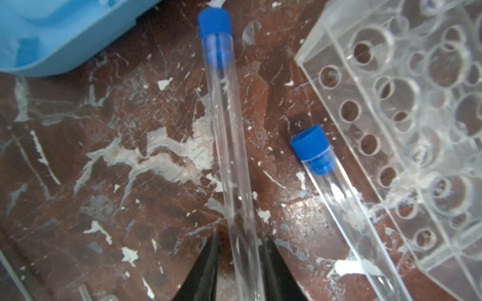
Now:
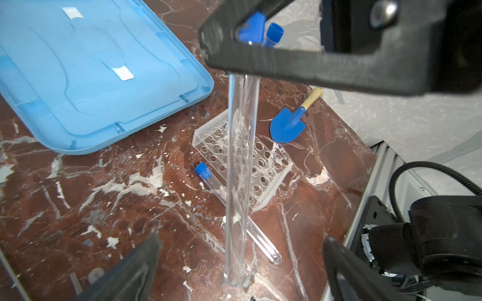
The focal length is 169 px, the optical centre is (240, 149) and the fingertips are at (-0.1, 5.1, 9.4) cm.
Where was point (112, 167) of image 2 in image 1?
[114, 109]
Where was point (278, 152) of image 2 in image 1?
out of view
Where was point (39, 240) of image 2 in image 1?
[33, 228]
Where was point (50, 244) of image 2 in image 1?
[47, 237]
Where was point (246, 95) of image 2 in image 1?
out of view
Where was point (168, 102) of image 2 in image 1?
out of view
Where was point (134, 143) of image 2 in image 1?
[152, 46]
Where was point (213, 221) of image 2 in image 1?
[312, 263]
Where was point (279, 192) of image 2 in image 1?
out of view
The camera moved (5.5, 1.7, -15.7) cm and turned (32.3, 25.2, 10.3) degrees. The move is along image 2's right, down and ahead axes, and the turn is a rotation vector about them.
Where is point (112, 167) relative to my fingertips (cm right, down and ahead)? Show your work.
Match in image 1: (114, 109)
Lens distortion: small
Corrected for the turn = (114, 109) rotated by (-32.3, -25.2, -10.3) degrees = (-104, 272)
Disparity in x = -104 - 112 = -216 px
Pixels from centre = -104 - 240 = -344 px
Depth = (focal length * move right - pixels from centre * move ahead) / disparity = (169 * 5.5 - (-344) * (-15.7)) / (-216) = (929.5 - 5400.8) / (-216) = -4471.3 / (-216) = 20.7 cm
Right of the camera ~ -15.6 cm
Down from the camera ~ 2.0 cm
Offset = (right, down, depth) - fingertips = (-15.6, 2.0, 20.7) - (-0.1, 5.1, 9.4) = (-15.5, -3.1, 11.3) cm
Between the fingers? no
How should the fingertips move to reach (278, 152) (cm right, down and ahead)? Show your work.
Match in image 1: out of view, so can't triangulate
Depth ~ 31.7 cm
Right of the camera = (x - centre x) * depth / focal length = (278 - 240) * 31.7 / 169 = 7.1 cm
Down from the camera = (y - centre y) * depth / focal length = (152 - 149) * 31.7 / 169 = 0.6 cm
Offset = (right, down, depth) - fingertips = (7.1, 0.6, 31.7) - (-0.1, 5.1, 9.4) = (7.2, -4.5, 22.3) cm
Between the fingers? no
